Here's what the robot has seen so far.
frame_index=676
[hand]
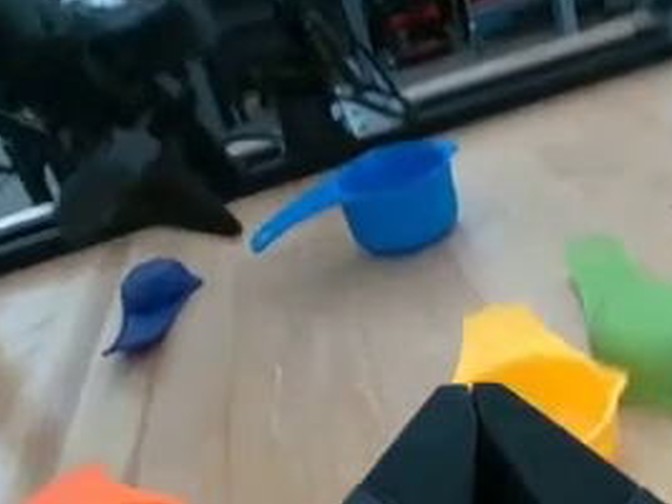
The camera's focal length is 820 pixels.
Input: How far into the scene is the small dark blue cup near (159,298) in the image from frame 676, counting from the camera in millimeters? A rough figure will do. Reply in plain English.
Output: From where the picture was taken, the small dark blue cup near (159,298) in the image from frame 676 is about 549 millimeters away.
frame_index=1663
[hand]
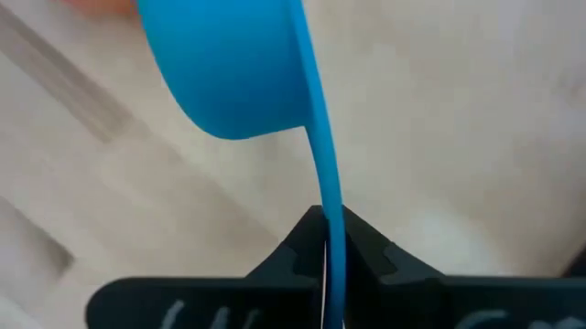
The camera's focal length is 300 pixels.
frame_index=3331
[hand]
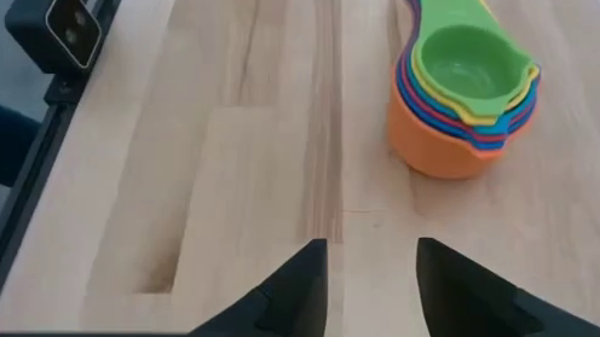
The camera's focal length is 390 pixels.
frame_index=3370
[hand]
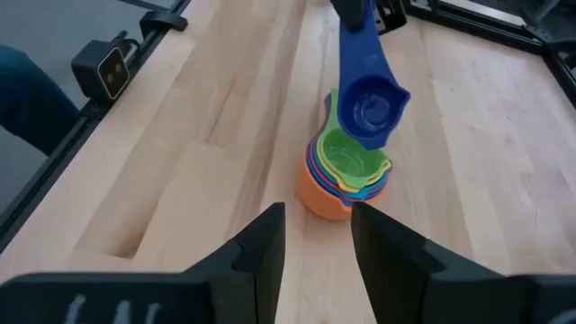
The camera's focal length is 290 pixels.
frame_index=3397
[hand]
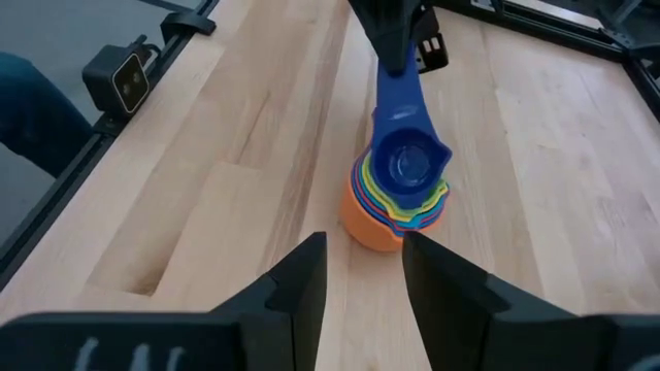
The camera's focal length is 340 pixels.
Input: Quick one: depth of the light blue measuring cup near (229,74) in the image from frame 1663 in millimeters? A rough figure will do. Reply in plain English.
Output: Seen from the camera, the light blue measuring cup near (229,74) in the image from frame 1663 lies at a depth of 83 millimeters.
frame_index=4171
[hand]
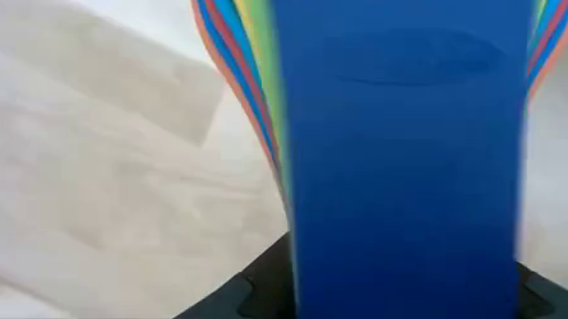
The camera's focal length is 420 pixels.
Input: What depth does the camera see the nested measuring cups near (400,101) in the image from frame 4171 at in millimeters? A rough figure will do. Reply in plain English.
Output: The nested measuring cups near (400,101) in the image from frame 4171 is at a depth of 58 millimeters.
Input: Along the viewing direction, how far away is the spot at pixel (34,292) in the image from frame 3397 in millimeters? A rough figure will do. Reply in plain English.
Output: The spot at pixel (34,292) in the image from frame 3397 lies at roughly 226 millimeters from the camera.
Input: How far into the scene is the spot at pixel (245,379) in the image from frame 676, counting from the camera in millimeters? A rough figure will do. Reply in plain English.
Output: Along the camera's viewing axis, the spot at pixel (245,379) in the image from frame 676 is 442 millimeters out.
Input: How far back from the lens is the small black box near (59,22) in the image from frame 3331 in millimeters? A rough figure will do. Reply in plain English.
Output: The distance between the lens and the small black box near (59,22) in the image from frame 3331 is 271 millimeters.
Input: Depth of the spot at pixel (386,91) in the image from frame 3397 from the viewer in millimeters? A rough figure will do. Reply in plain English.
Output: Looking through the camera, the spot at pixel (386,91) in the image from frame 3397 is about 260 millimeters away.
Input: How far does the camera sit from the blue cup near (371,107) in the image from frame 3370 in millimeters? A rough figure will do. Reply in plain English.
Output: The blue cup near (371,107) in the image from frame 3370 has a depth from the camera of 234 millimeters.
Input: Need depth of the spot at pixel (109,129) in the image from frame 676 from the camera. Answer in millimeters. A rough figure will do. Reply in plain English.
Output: The distance from the camera to the spot at pixel (109,129) in the image from frame 676 is 440 millimeters.
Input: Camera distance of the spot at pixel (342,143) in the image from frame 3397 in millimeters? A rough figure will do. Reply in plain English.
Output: The camera sees the spot at pixel (342,143) in the image from frame 3397 at a depth of 365 millimeters.
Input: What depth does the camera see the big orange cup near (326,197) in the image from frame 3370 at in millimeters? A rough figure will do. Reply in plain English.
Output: The image puts the big orange cup near (326,197) in the image from frame 3370 at a depth of 259 millimeters.
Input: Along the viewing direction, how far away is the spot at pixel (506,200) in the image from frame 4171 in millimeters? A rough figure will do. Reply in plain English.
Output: From the lens, the spot at pixel (506,200) in the image from frame 4171 is about 58 millimeters away.
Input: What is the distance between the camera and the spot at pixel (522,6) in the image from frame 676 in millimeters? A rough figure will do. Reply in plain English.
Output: The distance from the camera to the spot at pixel (522,6) in the image from frame 676 comes out to 3676 millimeters.
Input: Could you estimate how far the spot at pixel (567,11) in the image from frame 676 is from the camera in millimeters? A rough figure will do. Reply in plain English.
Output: Looking through the camera, the spot at pixel (567,11) in the image from frame 676 is about 3444 millimeters away.
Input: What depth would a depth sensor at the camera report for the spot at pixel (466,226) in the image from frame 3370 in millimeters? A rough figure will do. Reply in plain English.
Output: The estimated depth of the spot at pixel (466,226) in the image from frame 3370 from the camera is 333 millimeters.
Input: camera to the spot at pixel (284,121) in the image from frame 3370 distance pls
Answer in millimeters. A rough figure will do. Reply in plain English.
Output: Seen from the camera, the spot at pixel (284,121) in the image from frame 3370 lies at a depth of 364 millimeters.
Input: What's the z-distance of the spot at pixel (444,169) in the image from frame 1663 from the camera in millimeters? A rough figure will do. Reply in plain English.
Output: Relative to the camera, the spot at pixel (444,169) in the image from frame 1663 sits at a depth of 195 millimeters.
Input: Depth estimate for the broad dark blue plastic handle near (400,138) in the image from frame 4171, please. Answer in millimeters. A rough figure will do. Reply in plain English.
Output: The broad dark blue plastic handle near (400,138) in the image from frame 4171 lies at roughly 58 millimeters from the camera.
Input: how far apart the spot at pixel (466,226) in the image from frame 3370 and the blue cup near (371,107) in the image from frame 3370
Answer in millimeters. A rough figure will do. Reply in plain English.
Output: The distance of the spot at pixel (466,226) in the image from frame 3370 from the blue cup near (371,107) in the image from frame 3370 is about 206 millimeters.
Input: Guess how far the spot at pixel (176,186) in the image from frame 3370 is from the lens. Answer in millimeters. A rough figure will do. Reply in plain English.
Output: From where the picture was taken, the spot at pixel (176,186) in the image from frame 3370 is about 284 millimeters away.
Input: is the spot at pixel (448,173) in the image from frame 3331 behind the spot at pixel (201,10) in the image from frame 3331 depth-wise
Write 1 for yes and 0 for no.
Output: 0
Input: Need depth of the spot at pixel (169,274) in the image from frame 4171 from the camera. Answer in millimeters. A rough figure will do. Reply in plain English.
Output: The camera sees the spot at pixel (169,274) in the image from frame 4171 at a depth of 278 millimeters.
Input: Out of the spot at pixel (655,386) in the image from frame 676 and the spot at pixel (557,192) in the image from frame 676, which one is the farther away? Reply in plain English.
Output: Between the spot at pixel (655,386) in the image from frame 676 and the spot at pixel (557,192) in the image from frame 676, the more distant from the lens is the spot at pixel (557,192) in the image from frame 676.
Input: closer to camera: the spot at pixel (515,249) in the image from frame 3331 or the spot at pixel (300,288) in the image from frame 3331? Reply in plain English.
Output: Between the spot at pixel (515,249) in the image from frame 3331 and the spot at pixel (300,288) in the image from frame 3331, the one closer to the camera is the spot at pixel (300,288) in the image from frame 3331.
